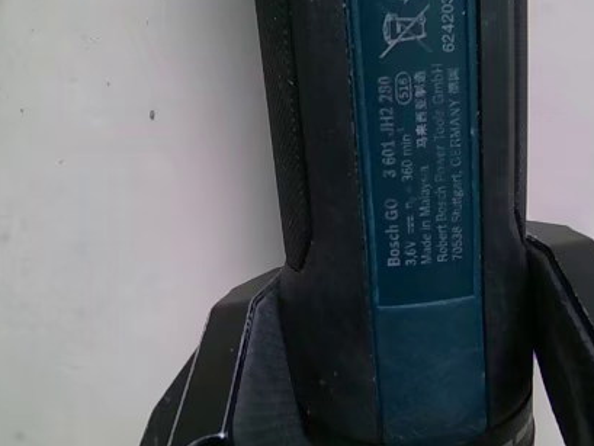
- distance camera the spot at pixel (363, 218)
- roughly 7.1 centimetres
- distance camera the barrel seen at (401, 108)
- roughly 6.7 centimetres
- distance camera the spot at pixel (80, 355)
- roughly 12.4 centimetres
- distance camera the spot at pixel (513, 333)
- roughly 7.7 centimetres
- distance camera the spot at pixel (230, 302)
- roughly 8.2 centimetres
- distance camera the spot at pixel (195, 221)
- roughly 11.1 centimetres
- How much is the distance from the barrel seen at (401, 108) to the spot at pixel (80, 355)?
- roughly 9.1 centimetres
